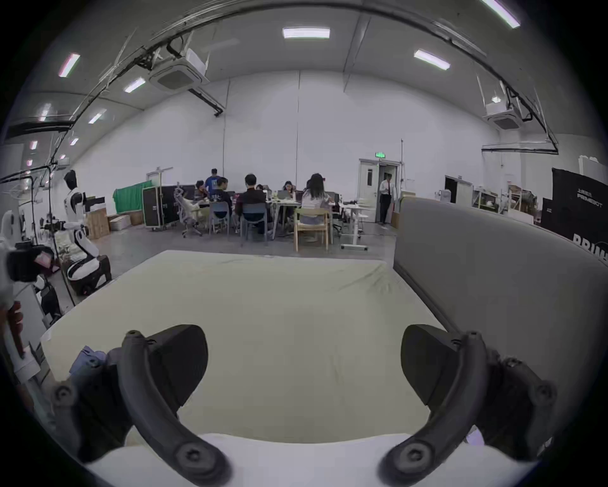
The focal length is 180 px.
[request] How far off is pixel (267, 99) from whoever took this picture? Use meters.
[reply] Around 4.79 meters.
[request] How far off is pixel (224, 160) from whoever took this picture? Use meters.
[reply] Around 5.47 meters.
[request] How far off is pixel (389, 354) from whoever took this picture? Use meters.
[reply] Around 0.50 meters.
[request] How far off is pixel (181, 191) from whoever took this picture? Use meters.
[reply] Around 3.29 meters.
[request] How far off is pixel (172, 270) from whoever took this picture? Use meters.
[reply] Around 1.05 meters.
